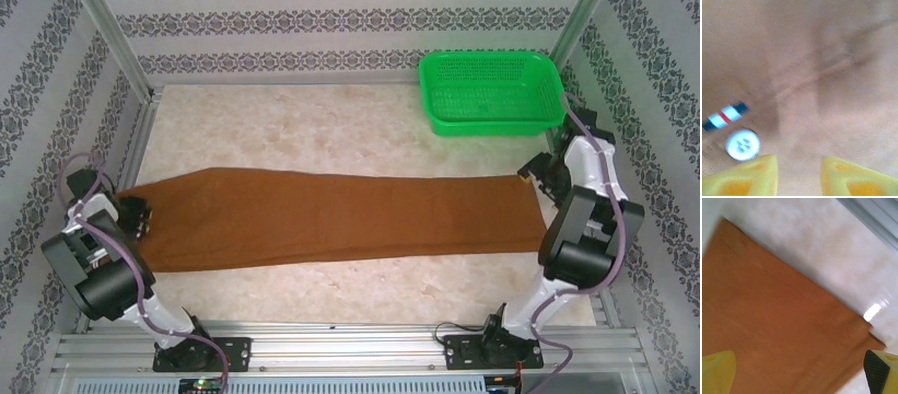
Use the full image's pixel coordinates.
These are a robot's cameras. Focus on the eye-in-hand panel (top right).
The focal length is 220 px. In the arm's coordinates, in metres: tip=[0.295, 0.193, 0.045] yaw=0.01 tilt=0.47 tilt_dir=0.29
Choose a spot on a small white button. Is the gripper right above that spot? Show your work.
Small white button: at (743, 145)
Going straight down, the gripper lands at: (773, 129)
Offset right in the image ≈ -0.018 m
Offset up in the image ≈ -0.004 m
Image right, in the arm's axes = (cos(yaw), sin(yaw)) = (cos(0.01), sin(0.01)) = (1.000, 0.010)
Image up, in the arm's axes = (-sin(yaw), cos(yaw)) = (-0.010, 1.000)
Move = offset right × image right + offset up × image up = -0.018 × (1.000, 0.010) + (-0.004) × (-0.010, 1.000) = (-0.018, -0.004) m
Goal = tip + move = (0.295, 0.193) + (-0.018, -0.004) = (0.277, 0.189) m
Length of the move = √((-0.018)² + (-0.004)²) = 0.018 m
Lined up (within 0.02 m)? 0.018 < 0.02, so yes
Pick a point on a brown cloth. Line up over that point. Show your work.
Brown cloth: at (846, 34)
Going straight down, the gripper lands at: (773, 129)
Offset right in the image ≈ 0.047 m
Offset up in the image ≈ 0.051 m
Image right, in the arm's axes = (cos(yaw), sin(yaw)) = (cos(0.01), sin(0.01)) = (1.000, 0.010)
Image up, in the arm's axes = (-sin(yaw), cos(yaw)) = (-0.010, 1.000)
Move = offset right × image right + offset up × image up = 0.047 × (1.000, 0.010) + 0.051 × (-0.010, 1.000) = (0.046, 0.051) m
Goal = tip + move = (0.295, 0.193) + (0.046, 0.051) = (0.341, 0.244) m
Length of the move = √(0.046² + 0.051²) = 0.069 m
Already lined up (within 0.02 m)? 0.069 ≥ 0.02, so no
